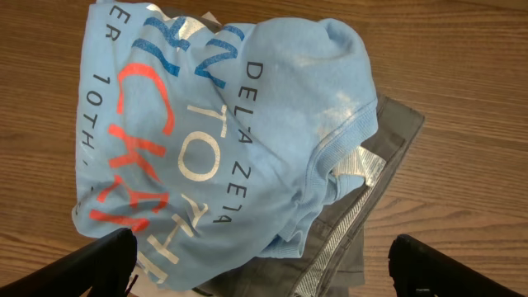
Based on the wrist camera, what up or down move of the end effector aligns it with the light blue T-shirt at (224, 115), in inches? Answer in a sentence.
Answer:
The light blue T-shirt at (224, 115) is 0.3 inches up.
How much reach is still needed along the approach axis to get level with the light blue T-shirt at (224, 115), in inches? Tell me briefly.
Answer:
4.6 inches or so.
I need to line up with the light blue T-shirt at (224, 115). How far sideways, in inches? Tell me briefly.
Answer:
About 1.1 inches to the left, I think.
